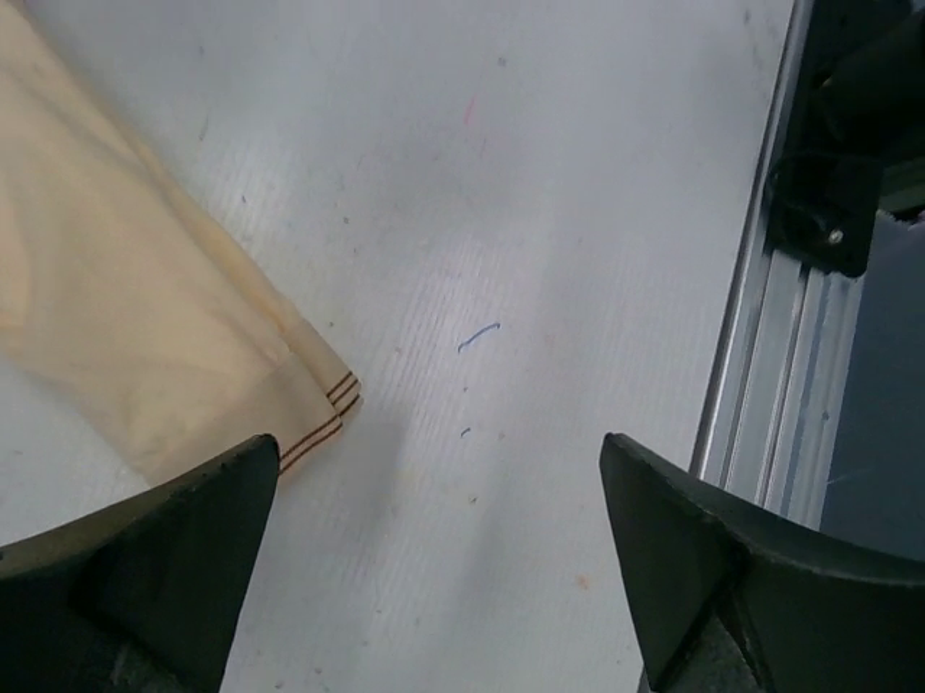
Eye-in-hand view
Prompt: How far ahead of the fingertips is the cloth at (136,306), measured along the gripper's pointing direction in centimeters?
Response: 6.8

